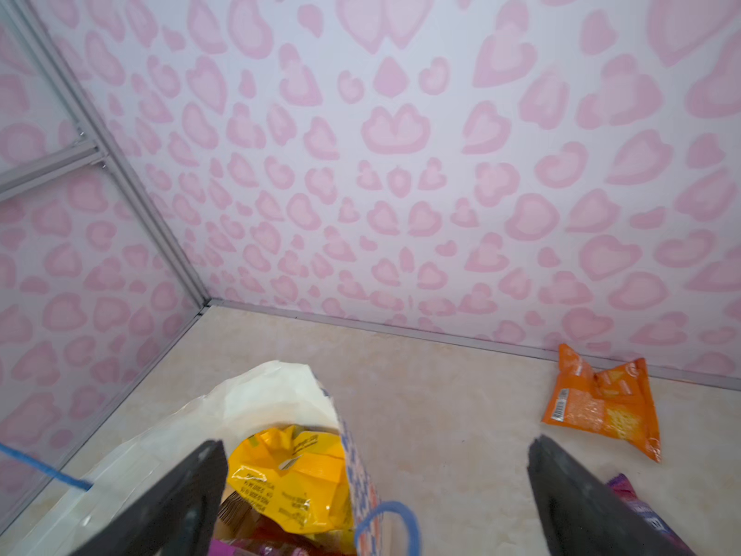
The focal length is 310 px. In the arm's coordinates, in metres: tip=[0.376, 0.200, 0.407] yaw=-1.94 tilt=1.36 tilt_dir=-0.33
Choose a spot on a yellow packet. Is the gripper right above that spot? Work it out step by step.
Yellow packet: pixel (286, 466)
Spot straight below the gripper: below the image
Error right in the image ≈ -0.113 m
Error up in the image ≈ 0.083 m
Image right, in the arm's axes = (cos(yaw), sin(yaw)) = (cos(-1.94), sin(-1.94)) = (-0.361, -0.933)
Image up, in the arm's axes = (-sin(yaw), cos(yaw)) = (0.933, -0.361)
Move = error right · image right + error up · image up = -0.113 · (-0.361, -0.933) + 0.083 · (0.933, -0.361) = (0.118, 0.075) m
Goal = tip + move = (0.376, 0.200) + (0.118, 0.075) = (0.494, 0.275) m
Length of the move = √(0.118² + 0.075²) = 0.140 m
Lined up (within 0.02 m)? 0.140 ≥ 0.02, so no
